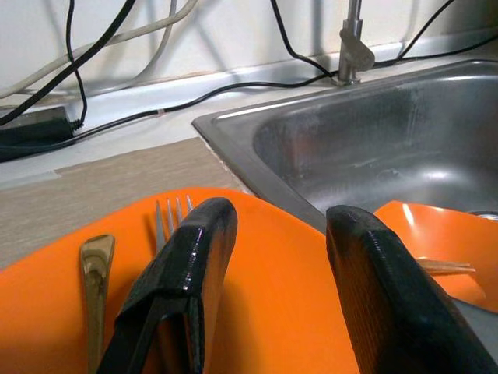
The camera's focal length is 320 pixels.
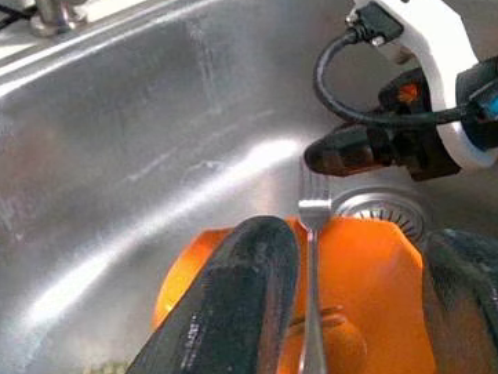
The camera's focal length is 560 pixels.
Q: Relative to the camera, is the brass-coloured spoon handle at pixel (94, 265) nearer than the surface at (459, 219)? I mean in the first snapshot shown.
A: Yes
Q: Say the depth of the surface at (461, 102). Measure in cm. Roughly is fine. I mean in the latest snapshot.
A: 27 centimeters
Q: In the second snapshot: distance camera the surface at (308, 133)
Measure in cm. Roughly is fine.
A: 60 centimeters
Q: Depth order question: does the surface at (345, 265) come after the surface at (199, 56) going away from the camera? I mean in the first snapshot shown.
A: No
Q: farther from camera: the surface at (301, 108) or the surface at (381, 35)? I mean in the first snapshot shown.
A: The surface at (381, 35)
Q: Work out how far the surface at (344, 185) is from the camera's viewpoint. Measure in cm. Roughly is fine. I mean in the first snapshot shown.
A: 51 centimeters
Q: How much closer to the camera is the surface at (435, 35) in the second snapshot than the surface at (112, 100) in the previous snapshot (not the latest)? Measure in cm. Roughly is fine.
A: 13 centimeters
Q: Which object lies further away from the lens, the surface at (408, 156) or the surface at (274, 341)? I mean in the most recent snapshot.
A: The surface at (408, 156)
